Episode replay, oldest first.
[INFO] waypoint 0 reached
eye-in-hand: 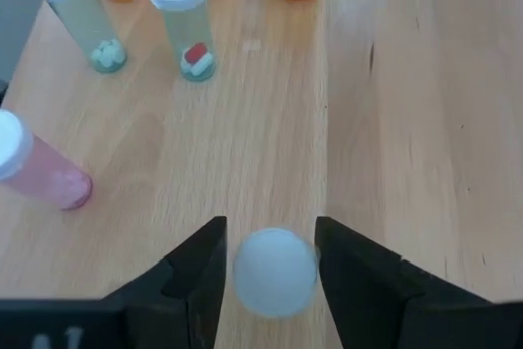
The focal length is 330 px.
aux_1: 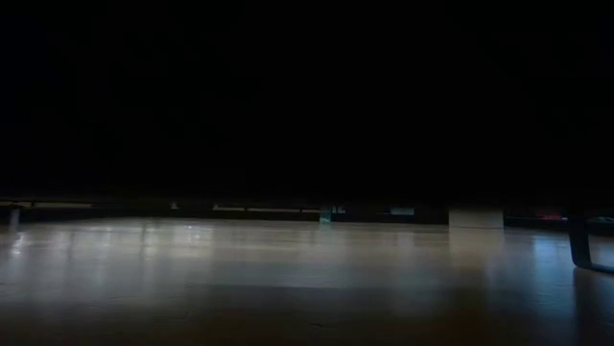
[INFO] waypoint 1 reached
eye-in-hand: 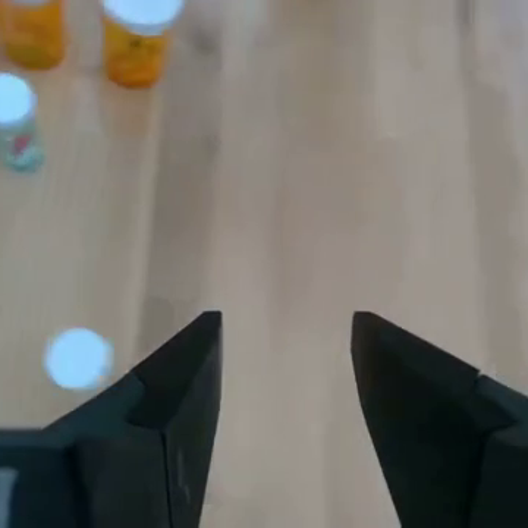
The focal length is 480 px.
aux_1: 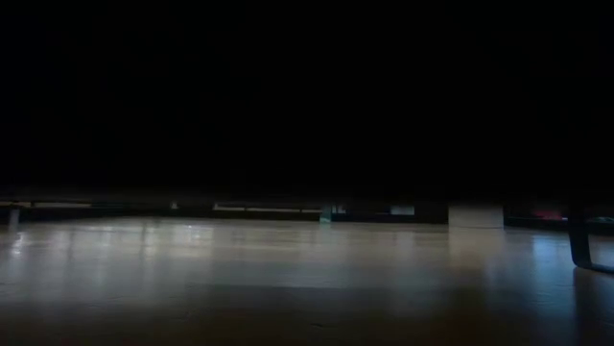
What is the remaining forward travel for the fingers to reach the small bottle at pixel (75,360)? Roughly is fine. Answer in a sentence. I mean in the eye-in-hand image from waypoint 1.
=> The forward distance from the fingertips along the gripper's axis to the small bottle at pixel (75,360) is 0.08 m.
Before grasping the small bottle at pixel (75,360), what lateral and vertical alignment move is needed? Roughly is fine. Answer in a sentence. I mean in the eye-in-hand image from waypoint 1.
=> For the TCP to aim directly at the small bottle at pixel (75,360), the required in-plane correction is 0.08 m to the left and 0.06 m down.
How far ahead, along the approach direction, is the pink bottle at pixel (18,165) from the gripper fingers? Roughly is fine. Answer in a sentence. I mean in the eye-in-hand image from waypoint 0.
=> The approach-axis offset between the TCP and the pink bottle at pixel (18,165) is 0.02 m.
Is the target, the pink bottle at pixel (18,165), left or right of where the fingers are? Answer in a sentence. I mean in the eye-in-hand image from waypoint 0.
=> For alignment with the pink bottle at pixel (18,165), the direction of travel is left.
